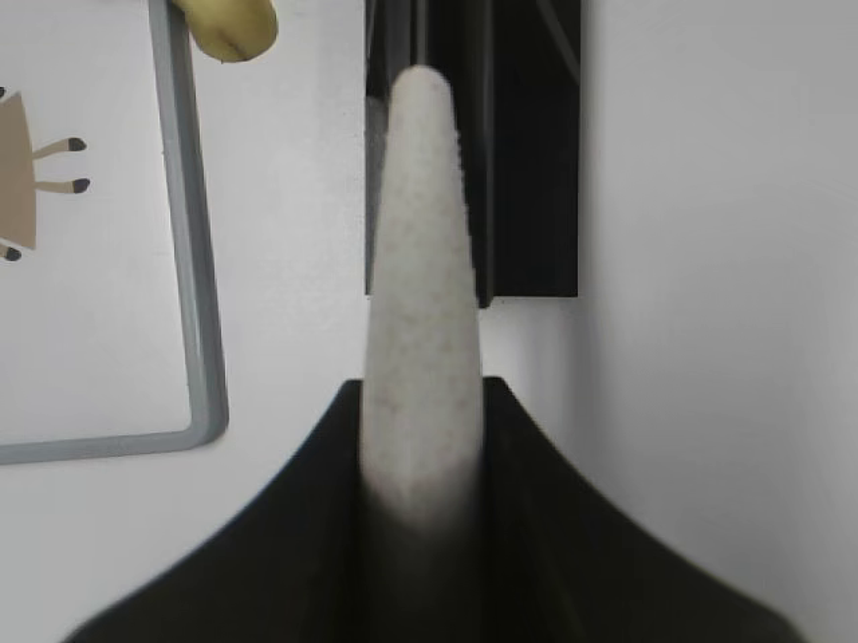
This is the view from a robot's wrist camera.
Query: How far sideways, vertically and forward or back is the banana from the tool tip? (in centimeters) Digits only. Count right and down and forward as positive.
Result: -7, -6, 17
